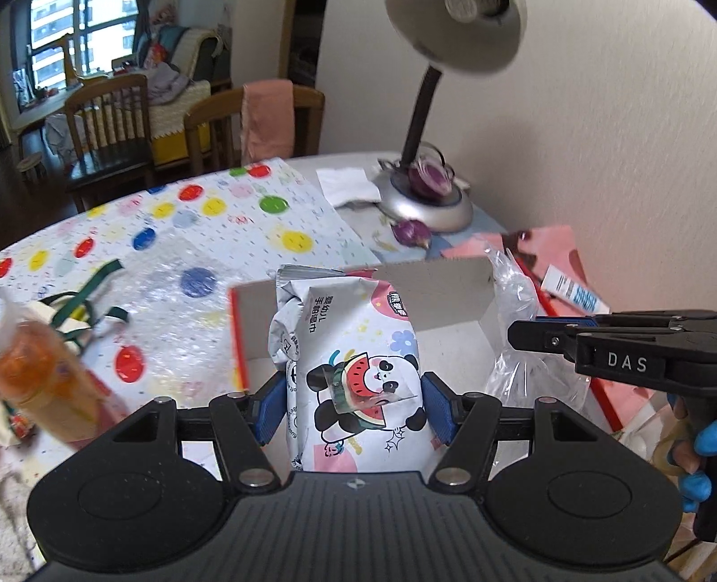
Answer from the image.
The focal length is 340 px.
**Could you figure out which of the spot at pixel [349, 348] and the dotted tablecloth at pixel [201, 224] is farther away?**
The dotted tablecloth

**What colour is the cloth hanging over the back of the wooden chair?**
Pink

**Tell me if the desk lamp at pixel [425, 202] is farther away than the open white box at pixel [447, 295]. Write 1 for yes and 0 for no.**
1

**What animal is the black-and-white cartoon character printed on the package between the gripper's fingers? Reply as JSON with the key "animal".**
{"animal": "panda"}

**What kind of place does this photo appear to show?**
It shows an indoor room with a table, wooden chairs and a window in the background.

